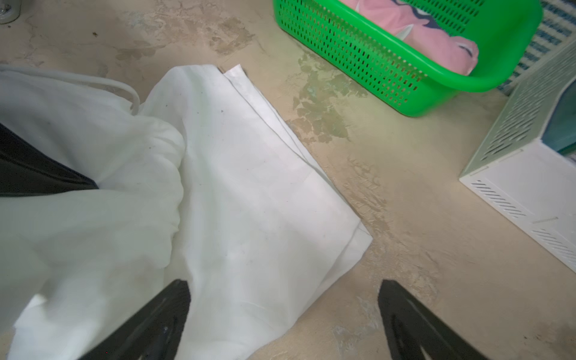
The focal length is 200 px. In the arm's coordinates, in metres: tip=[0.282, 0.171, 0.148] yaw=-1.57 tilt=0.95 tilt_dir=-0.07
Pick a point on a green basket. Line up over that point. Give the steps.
Green basket: at (412, 84)
Going straight down, the gripper lands at: (272, 293)
Offset right in the picture ≈ 0.166 m
Offset up in the picture ≈ 0.222 m
Picture right, in the arm's axes = (cos(yaw), sin(yaw)) = (cos(-1.57), sin(-1.57)) = (0.001, -1.000)
Picture up, in the arm's axes = (-sin(yaw), cos(yaw)) = (1.000, 0.001)
Move = offset right × picture right + offset up × picture up = 0.166 × (0.001, -1.000) + 0.222 × (1.000, 0.001) = (0.222, -0.166) m
Target = tip + move = (0.282, 0.171) + (0.222, -0.166) = (0.504, 0.005) m
Length of the move = √(0.222² + (-0.166)²) = 0.277 m
Lined up before moving (within 0.02 m)? 0.277 ≥ 0.02, so no
